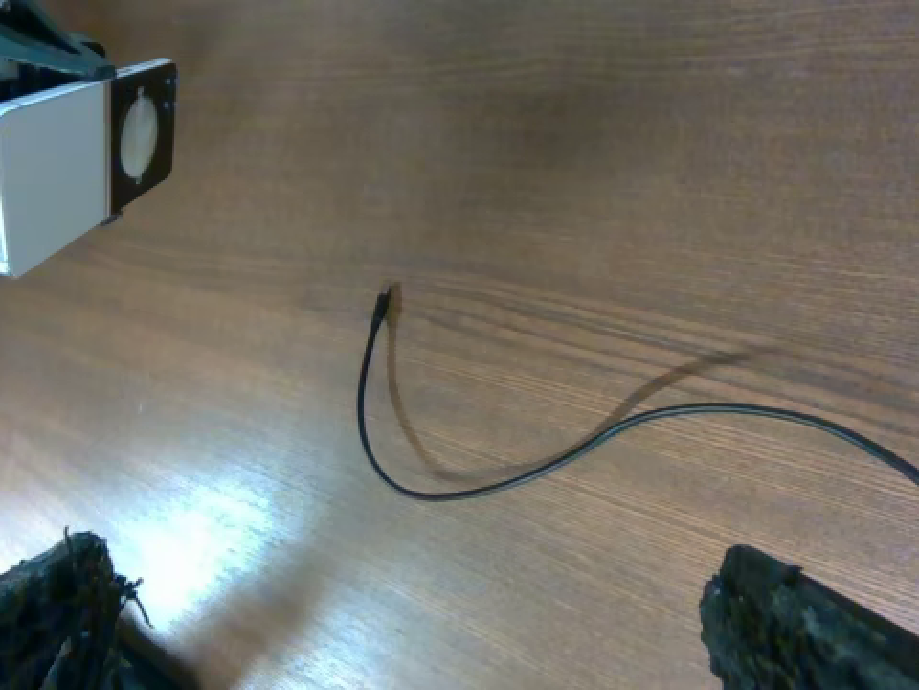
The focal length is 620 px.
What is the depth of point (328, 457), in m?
0.448
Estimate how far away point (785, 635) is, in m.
0.077
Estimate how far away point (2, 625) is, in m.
0.070
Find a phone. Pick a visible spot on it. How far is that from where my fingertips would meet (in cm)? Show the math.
Where the fingertips would meet: at (418, 571), depth ≈ 9.5 cm
Phone: at (73, 140), depth ≈ 28.1 cm
Ahead = object depth − fingertip depth = 28.1 − 9.5 = 18.6 cm
Right of the fingertips ≈ -15.7 cm
Down from the fingertips ≈ -12.7 cm
Distance = √(ahead² + right² + down²) = √(18.6² + (-15.7)² + (-12.7)²) = 27.5 cm
